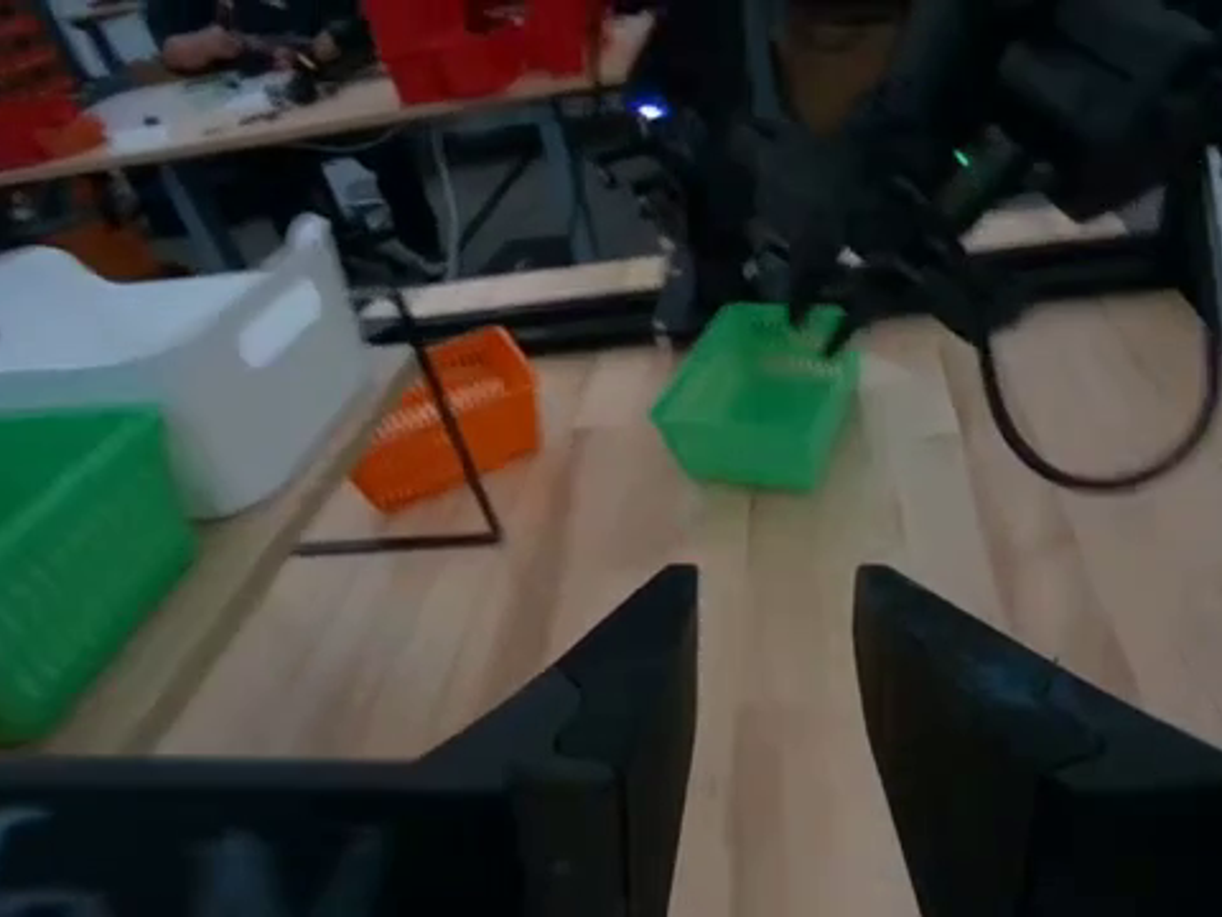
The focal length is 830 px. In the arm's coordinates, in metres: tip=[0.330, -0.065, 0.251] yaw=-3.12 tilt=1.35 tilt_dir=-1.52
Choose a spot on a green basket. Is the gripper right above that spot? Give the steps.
Green basket: at (42, 533)
Where the gripper would land: below the image
Gap right in the image ≈ -0.232 m
Gap up in the image ≈ 0.121 m
Image right, in the arm's axes = (cos(yaw), sin(yaw)) = (cos(-3.12), sin(-3.12)) = (-1.000, -0.022)
Image up, in the arm's axes = (-sin(yaw), cos(yaw)) = (0.022, -1.000)
Move = gap right × image right + gap up × image up = -0.232 × (-1.000, -0.022) + 0.121 × (0.022, -1.000) = (0.235, -0.116) m
Target = tip + move = (0.330, -0.065) + (0.235, -0.116) = (0.565, -0.181) m
Distance to move = √(0.235² + (-0.116)²) = 0.262 m
Lined up (within 0.02 m)? 0.262 ≥ 0.02, so no
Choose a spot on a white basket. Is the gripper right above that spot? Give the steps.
White basket: at (230, 347)
Where the gripper would land: below the image
Gap right in the image ≈ -0.206 m
Gap up in the image ≈ 0.209 m
Image right, in the arm's axes = (cos(yaw), sin(yaw)) = (cos(-3.12), sin(-3.12)) = (-1.000, -0.022)
Image up, in the arm's axes = (-sin(yaw), cos(yaw)) = (0.022, -1.000)
Move = gap right × image right + gap up × image up = -0.206 × (-1.000, -0.022) + 0.209 × (0.022, -1.000) = (0.211, -0.204) m
Target = tip + move = (0.330, -0.065) + (0.211, -0.204) = (0.541, -0.269) m
Distance to move = √(0.211² + (-0.204)²) = 0.293 m
Lined up (within 0.02 m)? 0.293 ≥ 0.02, so no
